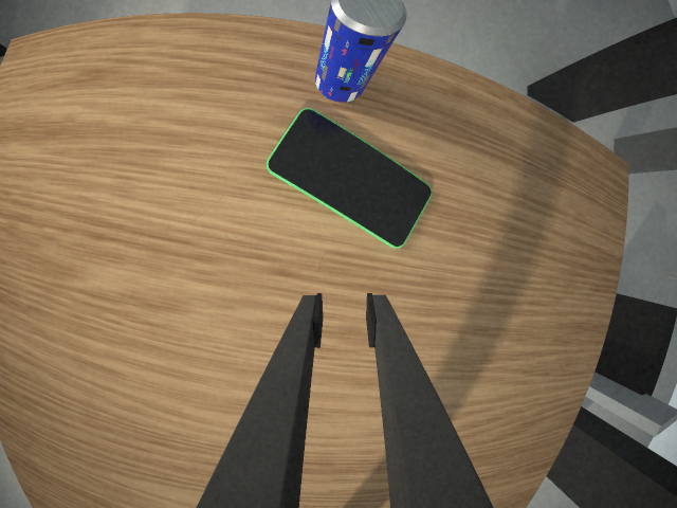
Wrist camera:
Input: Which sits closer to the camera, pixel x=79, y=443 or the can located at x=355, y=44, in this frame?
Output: can located at x=355, y=44
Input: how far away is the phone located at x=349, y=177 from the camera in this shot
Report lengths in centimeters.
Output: 29.5
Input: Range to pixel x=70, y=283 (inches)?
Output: 10.4
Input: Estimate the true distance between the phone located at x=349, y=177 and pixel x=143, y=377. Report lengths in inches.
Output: 12.5
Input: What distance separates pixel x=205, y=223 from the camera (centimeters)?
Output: 28.5
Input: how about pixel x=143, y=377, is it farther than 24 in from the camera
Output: No
